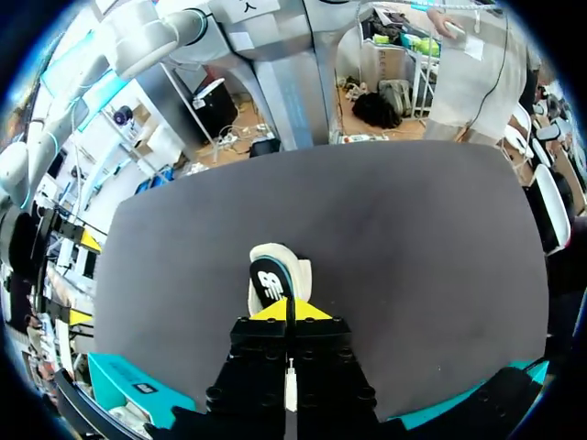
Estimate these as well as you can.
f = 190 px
Depth reading at the point at 156,289? Report lengths in centimetres. Digits only.
41
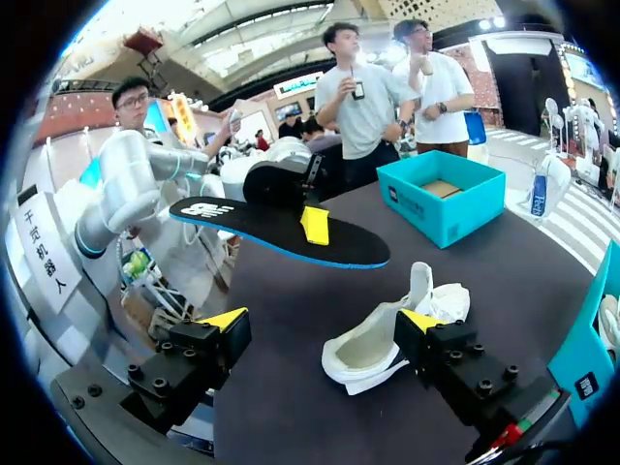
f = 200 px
Depth reading at the point at 176,99? Report lengths in centimetres. Digits only.
313
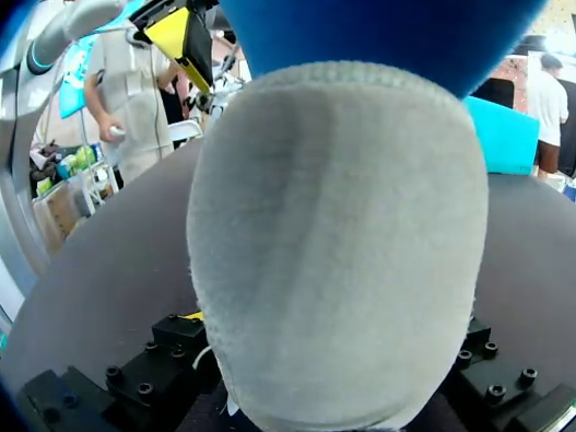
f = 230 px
Depth reading at the point at 304,408? Report lengths in centimetres. Digits only.
4
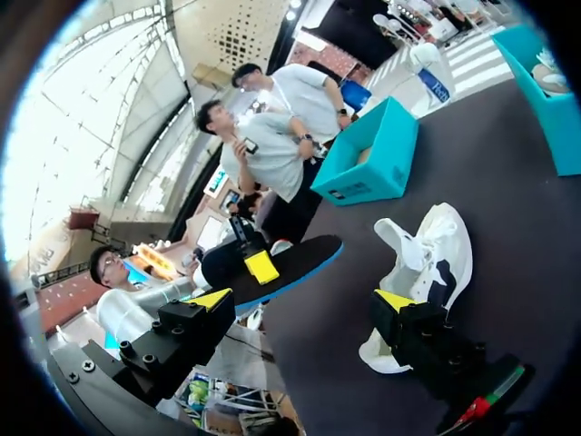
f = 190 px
Depth reading at the point at 299,336? Report lengths in centimetres. Digits only.
54
